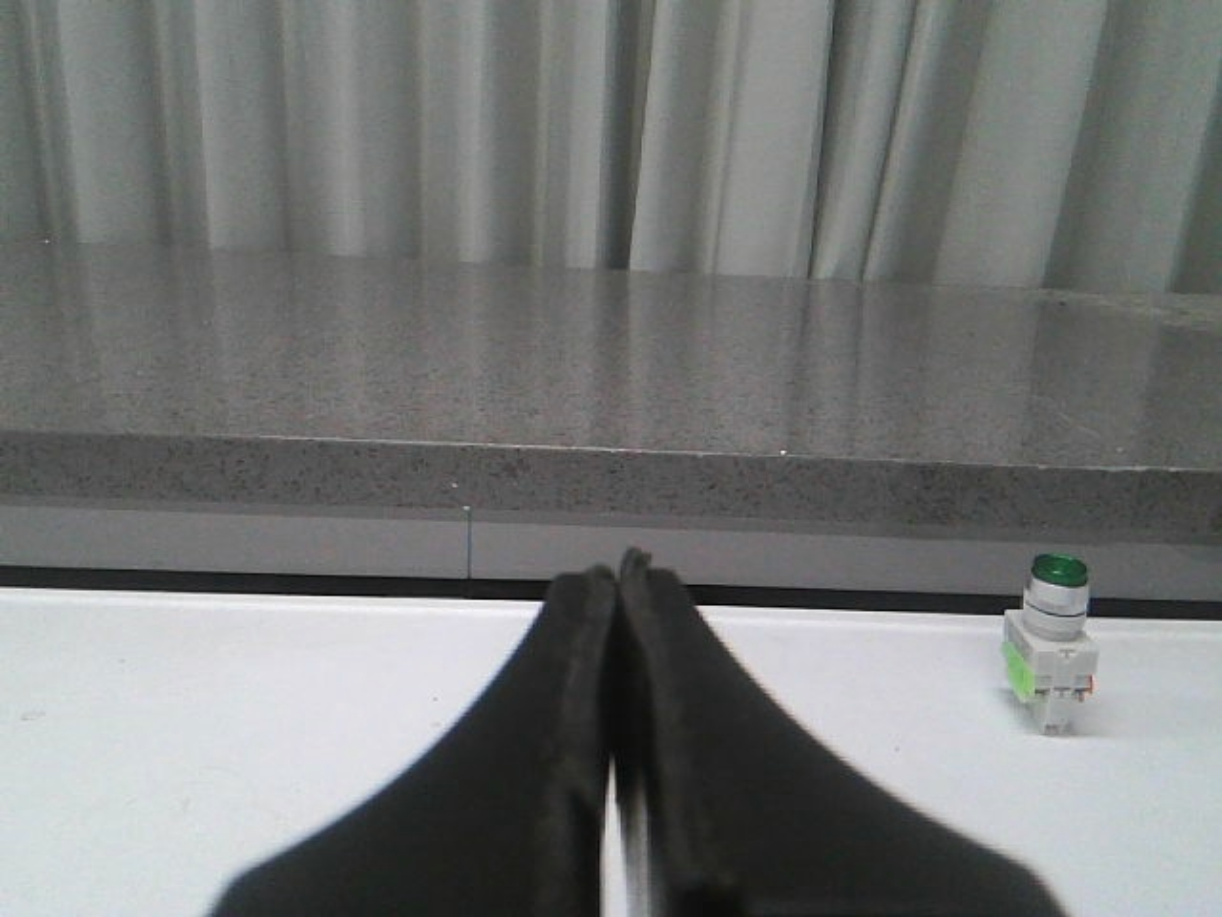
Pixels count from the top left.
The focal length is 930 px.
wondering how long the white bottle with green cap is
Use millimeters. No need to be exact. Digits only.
84
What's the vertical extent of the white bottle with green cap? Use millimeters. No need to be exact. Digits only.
78
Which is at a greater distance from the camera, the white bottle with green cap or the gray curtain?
gray curtain
